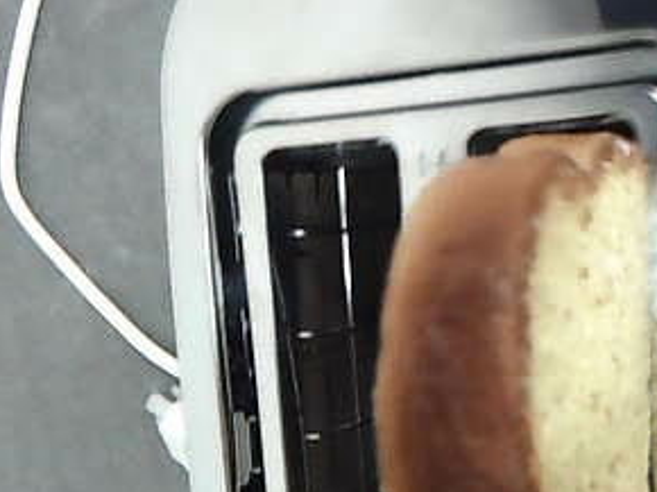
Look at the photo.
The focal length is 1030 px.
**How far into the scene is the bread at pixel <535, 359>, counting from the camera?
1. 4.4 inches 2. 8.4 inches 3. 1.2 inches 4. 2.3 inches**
1

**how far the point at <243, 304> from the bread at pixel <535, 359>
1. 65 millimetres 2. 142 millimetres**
2

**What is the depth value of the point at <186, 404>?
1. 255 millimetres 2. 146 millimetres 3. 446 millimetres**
1

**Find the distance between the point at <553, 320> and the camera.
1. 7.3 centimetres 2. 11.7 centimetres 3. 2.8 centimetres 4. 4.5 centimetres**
2

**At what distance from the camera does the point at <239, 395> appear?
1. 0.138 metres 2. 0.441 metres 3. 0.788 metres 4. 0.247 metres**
4

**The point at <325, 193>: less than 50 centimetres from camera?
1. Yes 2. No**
1

